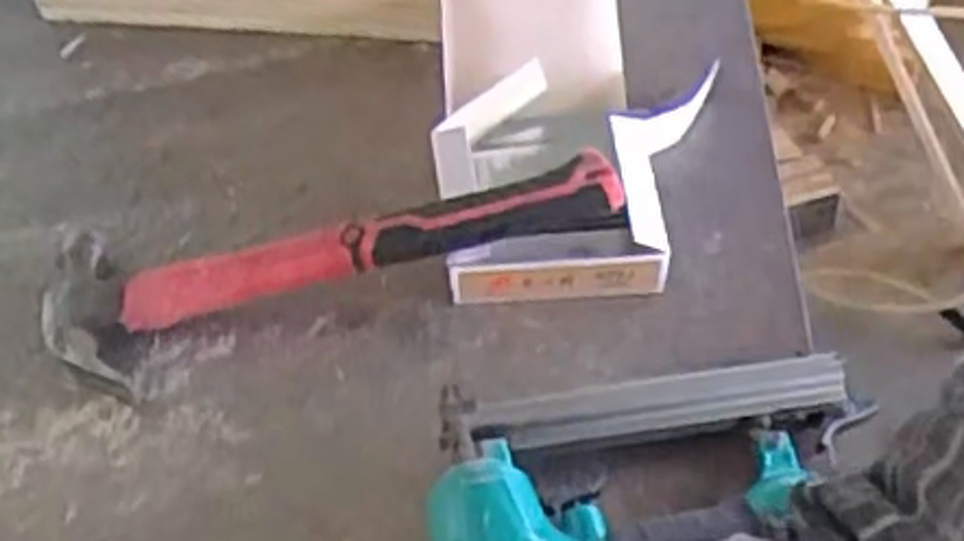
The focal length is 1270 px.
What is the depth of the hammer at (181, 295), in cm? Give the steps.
Edge pixels: (40, 321), (625, 225)
Physical span across the line of sight ≈ 34.2 cm
Apparent span = √((625 - 40)² + (321 - 225)²) = 593 px
Distance from the camera = focal length · physical span / apparent span = 1270 · 34.2 / 593 = 73.2 cm
